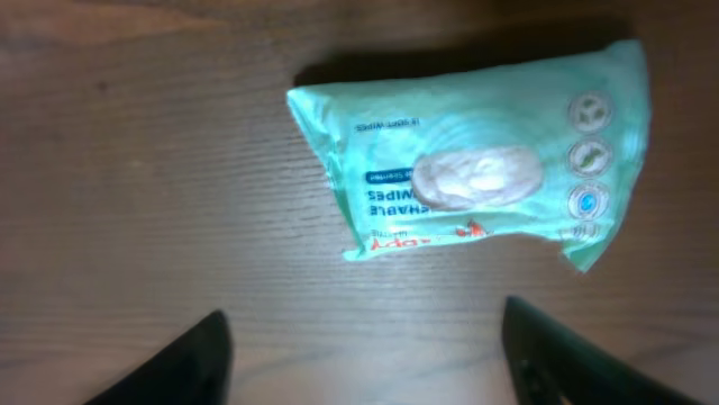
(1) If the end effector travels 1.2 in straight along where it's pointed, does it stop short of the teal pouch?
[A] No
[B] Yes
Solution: [B]
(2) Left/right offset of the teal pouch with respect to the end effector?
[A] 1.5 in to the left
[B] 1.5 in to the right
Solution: [B]
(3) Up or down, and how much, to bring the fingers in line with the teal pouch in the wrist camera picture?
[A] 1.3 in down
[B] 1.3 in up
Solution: [B]
